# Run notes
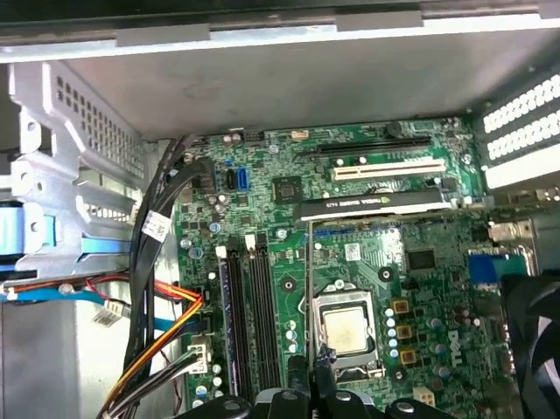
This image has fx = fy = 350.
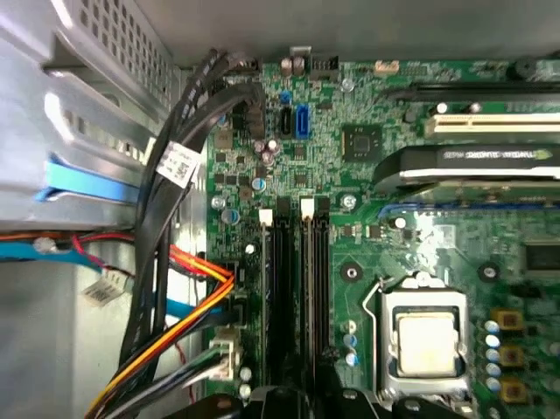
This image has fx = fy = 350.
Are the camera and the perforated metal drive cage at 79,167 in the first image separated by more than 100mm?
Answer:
yes
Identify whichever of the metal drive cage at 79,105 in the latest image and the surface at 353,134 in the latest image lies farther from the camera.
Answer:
The more distant is the surface at 353,134 in the latest image.
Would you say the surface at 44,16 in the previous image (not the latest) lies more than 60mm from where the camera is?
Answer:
yes
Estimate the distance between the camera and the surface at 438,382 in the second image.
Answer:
180mm, roughly.
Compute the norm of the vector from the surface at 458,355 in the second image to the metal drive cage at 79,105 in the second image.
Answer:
Approximately 205mm.
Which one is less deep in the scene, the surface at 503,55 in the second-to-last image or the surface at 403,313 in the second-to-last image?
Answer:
The surface at 503,55 in the second-to-last image is nearer the lens.
